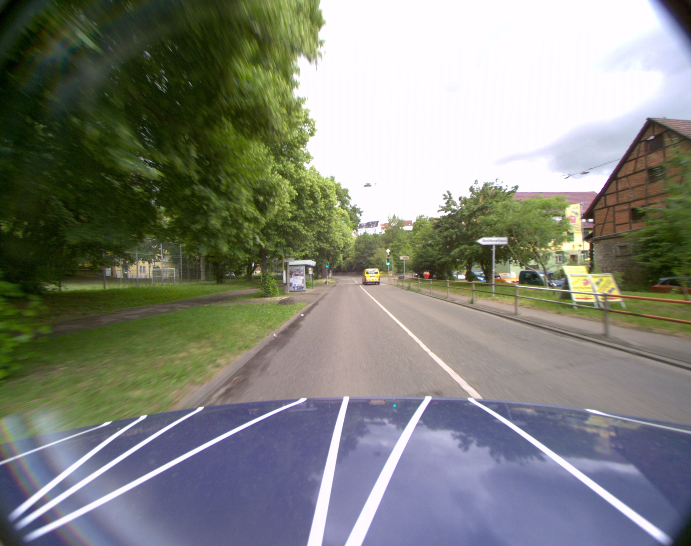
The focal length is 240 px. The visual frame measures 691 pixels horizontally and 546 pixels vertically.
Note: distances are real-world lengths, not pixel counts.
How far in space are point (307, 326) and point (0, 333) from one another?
18.8 feet

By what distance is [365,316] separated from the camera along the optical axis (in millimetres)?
8730

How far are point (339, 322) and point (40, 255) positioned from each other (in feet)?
46.9

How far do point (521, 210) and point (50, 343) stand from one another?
18049 mm

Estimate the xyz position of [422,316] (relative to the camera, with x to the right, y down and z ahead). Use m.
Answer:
(2.64, 1.41, 8.45)

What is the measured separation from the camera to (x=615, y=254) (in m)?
18.7

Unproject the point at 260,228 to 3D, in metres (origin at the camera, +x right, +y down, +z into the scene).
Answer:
(-2.23, -1.22, 6.27)

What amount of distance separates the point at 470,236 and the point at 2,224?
2089cm

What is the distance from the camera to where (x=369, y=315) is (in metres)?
8.79

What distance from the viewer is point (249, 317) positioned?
8650 millimetres

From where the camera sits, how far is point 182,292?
1761 centimetres

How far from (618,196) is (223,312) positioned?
2823 centimetres

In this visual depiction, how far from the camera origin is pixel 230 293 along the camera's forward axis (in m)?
20.1

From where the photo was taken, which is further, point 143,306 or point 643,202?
point 643,202

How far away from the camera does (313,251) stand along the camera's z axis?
962 inches

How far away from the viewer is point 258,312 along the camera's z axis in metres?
9.80

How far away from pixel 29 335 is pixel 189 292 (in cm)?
1630

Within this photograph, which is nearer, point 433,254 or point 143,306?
point 143,306

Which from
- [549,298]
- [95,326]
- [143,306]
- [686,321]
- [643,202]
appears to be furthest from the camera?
[643,202]

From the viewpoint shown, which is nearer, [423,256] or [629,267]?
[629,267]

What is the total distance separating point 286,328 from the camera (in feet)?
24.1

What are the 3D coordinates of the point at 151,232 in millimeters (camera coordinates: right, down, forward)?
(-4885, -1091, 6060)

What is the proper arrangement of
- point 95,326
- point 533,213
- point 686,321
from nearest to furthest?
point 686,321, point 95,326, point 533,213
